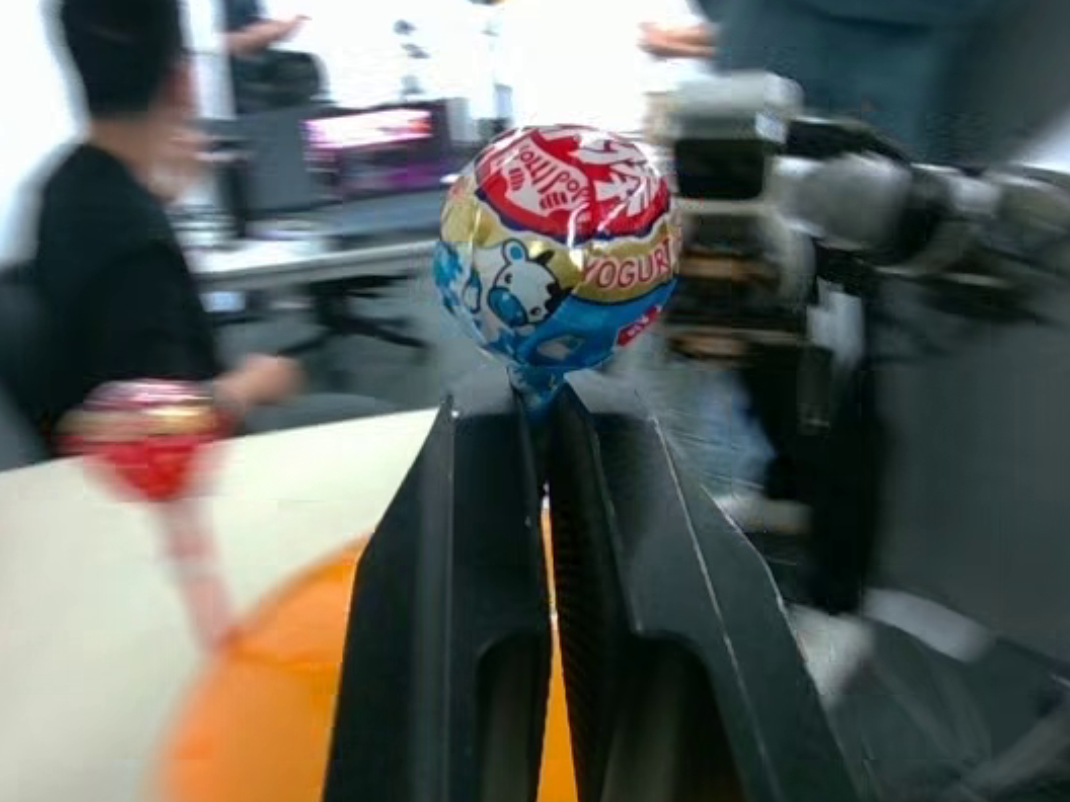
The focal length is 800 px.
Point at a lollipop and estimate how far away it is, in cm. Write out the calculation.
Location: (558, 244)
Edges: (462, 329), (654, 161)
Size in pixels = sqrt((654 - 462)^2 + (329 - 161)^2) = 255 px
Actual size ≈ 2.6 cm
Depth = focal length * actual size / size in pixels = 800 * 2.6 / 255 = 8.2 cm
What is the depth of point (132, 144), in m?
1.012
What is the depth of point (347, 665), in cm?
6.0
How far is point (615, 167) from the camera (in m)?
0.079
